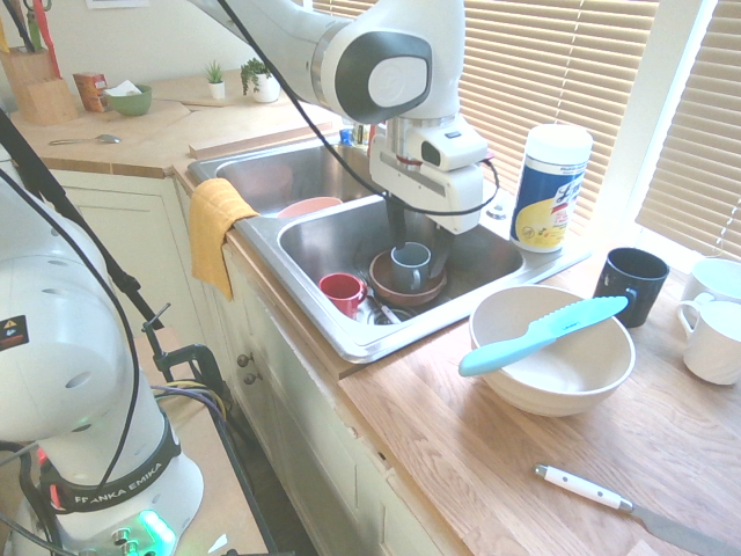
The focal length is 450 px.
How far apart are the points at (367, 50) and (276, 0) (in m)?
0.12
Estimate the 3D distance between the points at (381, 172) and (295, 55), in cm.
20.7
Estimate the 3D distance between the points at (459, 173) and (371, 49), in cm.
16.4
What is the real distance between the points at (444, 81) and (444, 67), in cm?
1.5
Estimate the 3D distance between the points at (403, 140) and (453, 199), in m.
0.09
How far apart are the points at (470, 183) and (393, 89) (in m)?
0.14
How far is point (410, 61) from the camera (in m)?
0.43
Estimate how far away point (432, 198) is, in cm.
56.3
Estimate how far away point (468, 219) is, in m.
0.53
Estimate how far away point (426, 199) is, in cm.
57.4
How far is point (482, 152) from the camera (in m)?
0.51
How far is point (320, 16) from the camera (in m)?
0.48
